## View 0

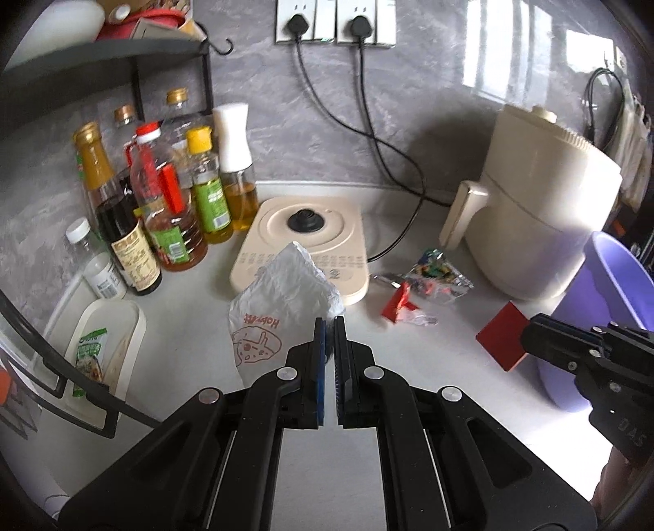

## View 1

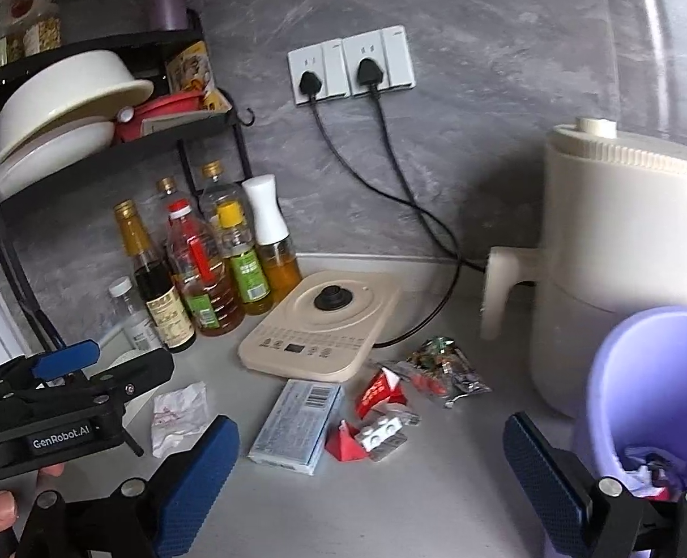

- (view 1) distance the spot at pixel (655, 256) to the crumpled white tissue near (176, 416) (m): 0.498
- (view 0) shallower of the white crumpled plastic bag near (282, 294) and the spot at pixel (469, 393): white crumpled plastic bag near (282, 294)
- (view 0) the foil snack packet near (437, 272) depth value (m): 0.288
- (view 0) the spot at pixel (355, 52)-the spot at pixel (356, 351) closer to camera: spot at pixel (356, 351)
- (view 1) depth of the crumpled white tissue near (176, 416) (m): 0.368
